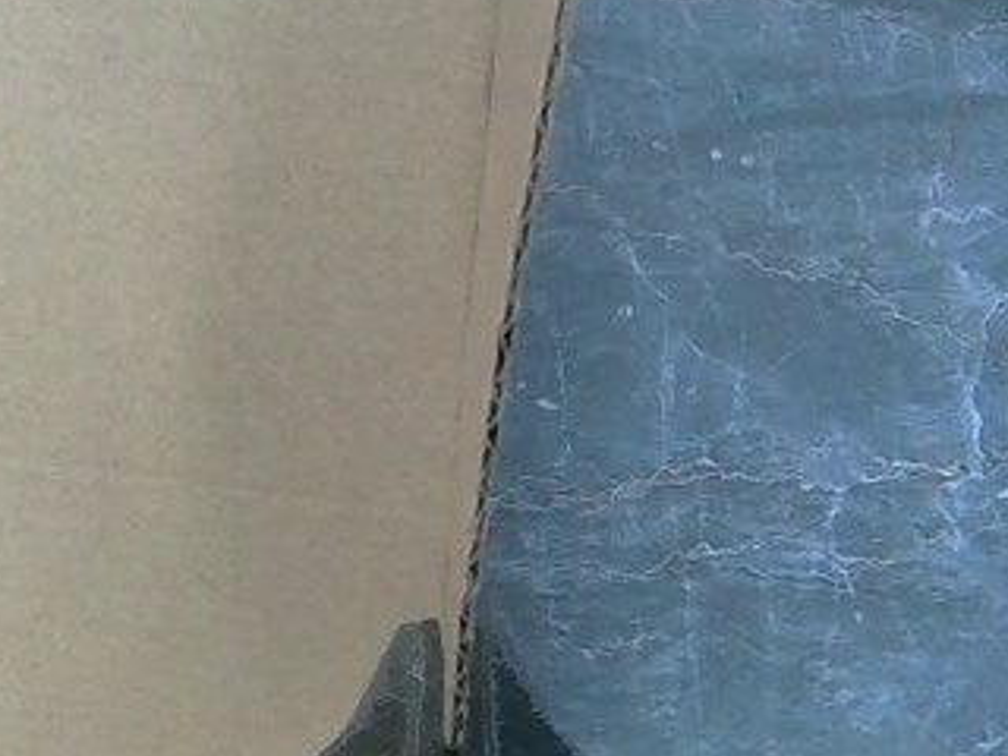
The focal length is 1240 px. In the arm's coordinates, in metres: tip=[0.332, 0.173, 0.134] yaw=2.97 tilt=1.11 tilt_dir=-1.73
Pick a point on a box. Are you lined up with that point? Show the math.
Box: at (7, 133)
Where the gripper would land if lowered straight down: (473, 715)
Gap right in the picture ≈ -0.089 m
Gap up in the picture ≈ 0.109 m
Picture right, in the arm's axes = (cos(yaw), sin(yaw)) = (cos(2.97), sin(2.97)) = (-0.985, 0.171)
Picture up, in the arm's axes = (-sin(yaw), cos(yaw)) = (-0.171, -0.985)
Move = gap right × picture right + gap up × picture up = -0.089 × (-0.985, 0.171) + 0.109 × (-0.171, -0.985) = (0.069, -0.123) m
New position = tip + move = (0.332, 0.173) + (0.069, -0.123) = (0.401, 0.050) m
Length of the move = √(0.069² + (-0.123)²) = 0.141 m
Lined up (within 0.02 m)? 0.141 ≥ 0.02, so no
